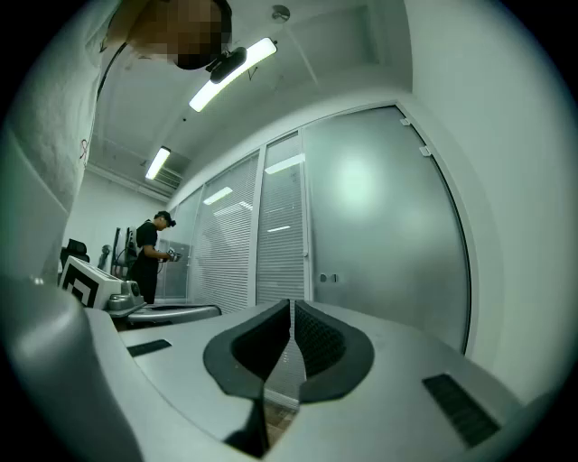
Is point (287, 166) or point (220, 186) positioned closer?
point (287, 166)

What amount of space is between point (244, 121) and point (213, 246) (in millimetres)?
2004

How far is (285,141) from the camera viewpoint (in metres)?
1.152

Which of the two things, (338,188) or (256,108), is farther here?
(256,108)

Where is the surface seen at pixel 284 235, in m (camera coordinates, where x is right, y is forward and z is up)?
(-0.039, 0.906, -0.023)

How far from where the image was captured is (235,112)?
188.0 centimetres

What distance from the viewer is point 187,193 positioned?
2.200 metres

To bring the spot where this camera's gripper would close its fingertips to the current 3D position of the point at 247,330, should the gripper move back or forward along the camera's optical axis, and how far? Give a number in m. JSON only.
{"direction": "back", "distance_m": 0.044}

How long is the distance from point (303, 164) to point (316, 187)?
0.244 meters

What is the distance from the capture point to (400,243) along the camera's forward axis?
0.564m

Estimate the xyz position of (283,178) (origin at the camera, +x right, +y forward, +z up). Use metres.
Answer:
(-0.054, 1.040, 0.426)

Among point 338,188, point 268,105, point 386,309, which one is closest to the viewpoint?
point 386,309

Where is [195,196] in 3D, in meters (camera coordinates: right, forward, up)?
(-1.529, 1.919, 0.576)

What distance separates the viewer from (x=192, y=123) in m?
1.894

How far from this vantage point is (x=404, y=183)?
607 millimetres

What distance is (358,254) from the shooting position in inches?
25.75

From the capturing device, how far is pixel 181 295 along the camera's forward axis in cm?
147.0

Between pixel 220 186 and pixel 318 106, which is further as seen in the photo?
pixel 220 186

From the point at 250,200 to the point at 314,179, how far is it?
598 millimetres

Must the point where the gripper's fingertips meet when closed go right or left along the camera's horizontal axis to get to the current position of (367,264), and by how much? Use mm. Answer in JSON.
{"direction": "right", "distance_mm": 393}

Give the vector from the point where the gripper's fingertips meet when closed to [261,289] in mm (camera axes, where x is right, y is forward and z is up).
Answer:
(-189, 782, -344)

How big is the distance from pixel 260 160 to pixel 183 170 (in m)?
3.287

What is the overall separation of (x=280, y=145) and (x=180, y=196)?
2645mm

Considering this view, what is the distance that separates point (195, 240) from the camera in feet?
5.067

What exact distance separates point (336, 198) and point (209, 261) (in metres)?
1.307

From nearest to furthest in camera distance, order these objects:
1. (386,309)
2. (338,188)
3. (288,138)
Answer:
(386,309) < (338,188) < (288,138)

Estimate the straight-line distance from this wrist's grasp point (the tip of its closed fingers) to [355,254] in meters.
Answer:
0.656
